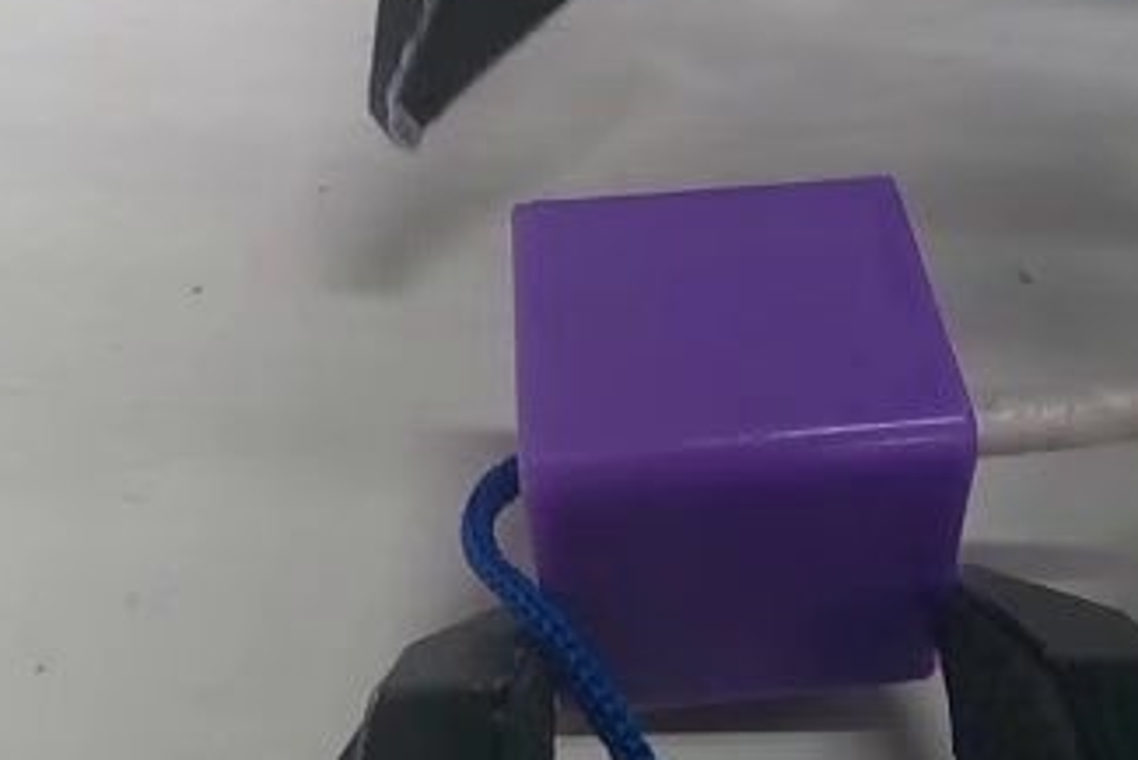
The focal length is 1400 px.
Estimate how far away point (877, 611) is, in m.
0.096
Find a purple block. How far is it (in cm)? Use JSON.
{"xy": [733, 439], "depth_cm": 9.0}
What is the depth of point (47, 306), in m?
0.137
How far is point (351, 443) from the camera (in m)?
0.127
